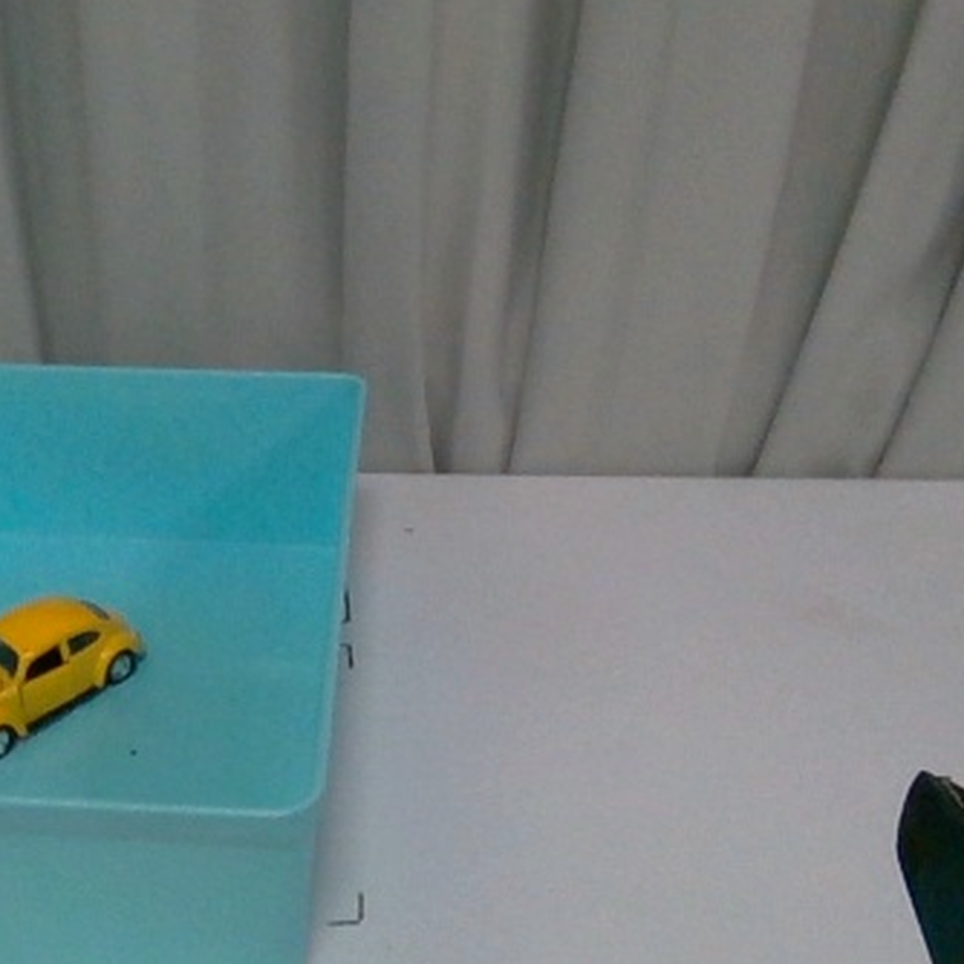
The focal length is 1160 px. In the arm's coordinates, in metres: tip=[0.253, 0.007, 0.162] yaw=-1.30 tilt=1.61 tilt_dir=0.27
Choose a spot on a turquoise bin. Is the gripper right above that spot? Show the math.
Turquoise bin: at (229, 904)
Spot straight below the gripper: below the picture
Offset right in the picture ≈ -0.029 m
Offset up in the picture ≈ 0.175 m
Picture right, in the arm's axes = (cos(yaw), sin(yaw)) = (cos(-1.30), sin(-1.30)) = (0.267, -0.964)
Picture up, in the arm's axes = (-sin(yaw), cos(yaw)) = (0.964, 0.267)
Move = offset right · picture right + offset up · picture up = -0.029 · (0.267, -0.964) + 0.175 · (0.964, 0.267) = (0.161, 0.075) m
New position = tip + move = (0.253, 0.007) + (0.161, 0.075) = (0.414, 0.082) m
Length of the move = √(0.161² + 0.075²) = 0.178 m
Lined up (within 0.02 m)? 0.178 ≥ 0.02, so no
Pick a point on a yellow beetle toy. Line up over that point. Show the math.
Yellow beetle toy: at (27, 679)
Spot straight below the gripper: below the picture
Offset right in the picture ≈ -0.120 m
Offset up in the picture ≈ 0.309 m
Picture right, in the arm's axes = (cos(yaw), sin(yaw)) = (cos(-1.30), sin(-1.30)) = (0.267, -0.964)
Picture up, in the arm's axes = (-sin(yaw), cos(yaw)) = (0.964, 0.267)
Move = offset right · picture right + offset up · picture up = -0.120 · (0.267, -0.964) + 0.309 · (0.964, 0.267) = (0.266, 0.198) m
New position = tip + move = (0.253, 0.007) + (0.266, 0.198) = (0.519, 0.205) m
Length of the move = √(0.266² + 0.198²) = 0.332 m
Lined up before the move (within 0.02 m)? 0.332 ≥ 0.02, so no
